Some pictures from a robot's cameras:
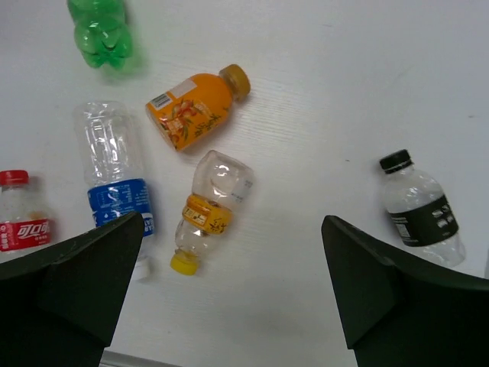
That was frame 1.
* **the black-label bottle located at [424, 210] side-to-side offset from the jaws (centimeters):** right: 20.0
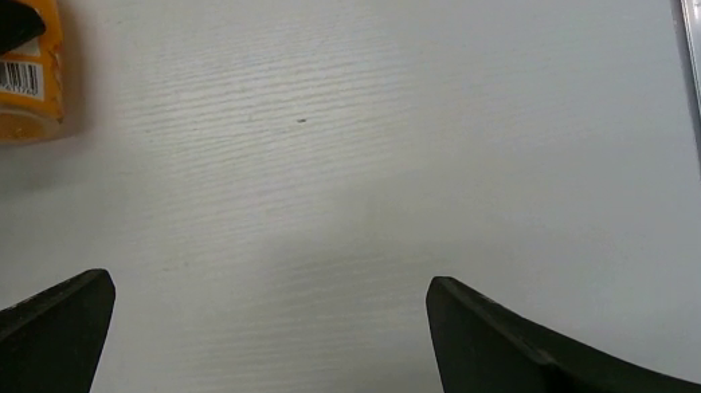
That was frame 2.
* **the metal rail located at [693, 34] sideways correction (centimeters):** right: 20.8
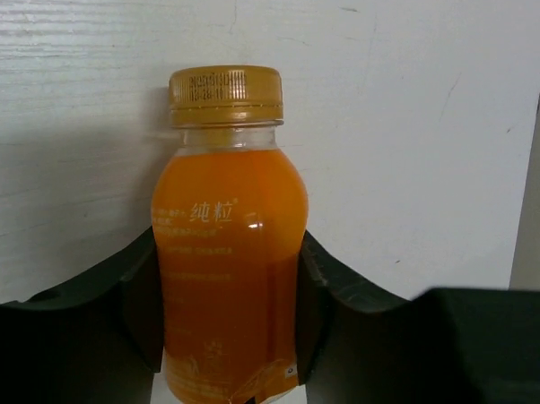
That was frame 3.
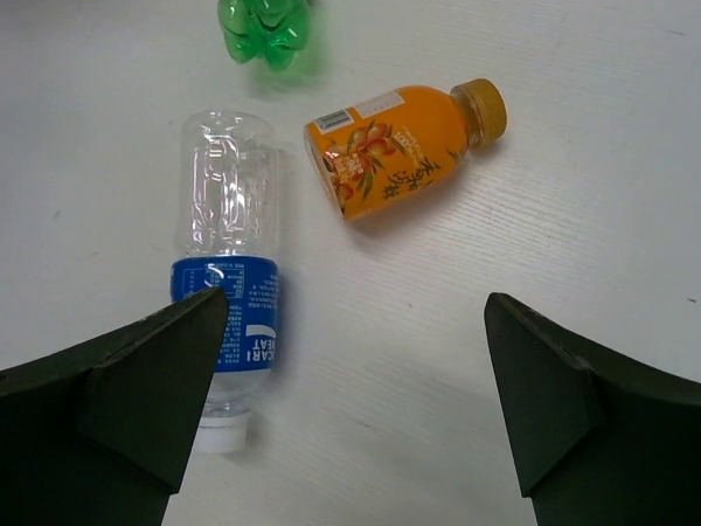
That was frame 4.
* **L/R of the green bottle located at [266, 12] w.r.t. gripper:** left
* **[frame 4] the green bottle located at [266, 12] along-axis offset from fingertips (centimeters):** 22.2
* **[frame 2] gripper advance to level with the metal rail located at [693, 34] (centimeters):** 16.2
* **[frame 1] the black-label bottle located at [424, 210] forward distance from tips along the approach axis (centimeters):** 10.4
